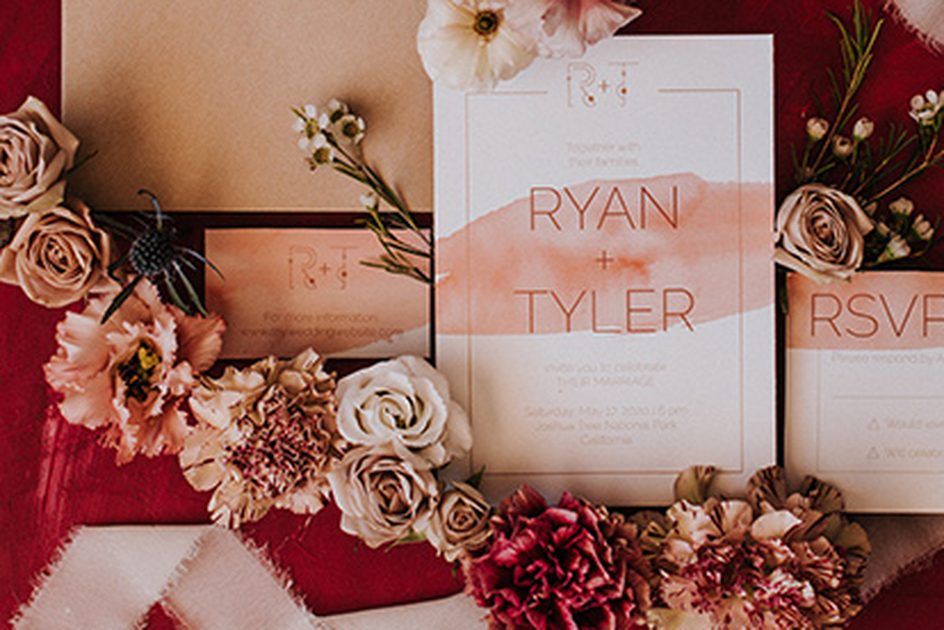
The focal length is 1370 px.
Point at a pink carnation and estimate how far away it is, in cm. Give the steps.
Location: (760, 578)
Endpoints: (648, 612), (867, 544)
Apparent size = √((867 - 648)² + (612 - 544)²) = 229 px
True size ≈ 8.1 cm
Distance = focal length · true size / apparent size = 1370 · 8.1 / 229 = 48.5 cm
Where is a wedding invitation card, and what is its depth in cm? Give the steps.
Location: (612, 265)
Endpoints: (598, 498), (625, 37)
Apparent size = √((625 - 598)² + (498 - 37)²) = 462 px
True size ≈ 17.2 cm
Distance = focal length · true size / apparent size = 1370 · 17.2 / 462 = 51.0 cm
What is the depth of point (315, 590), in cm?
52.5
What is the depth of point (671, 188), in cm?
51.1
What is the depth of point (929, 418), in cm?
51.3
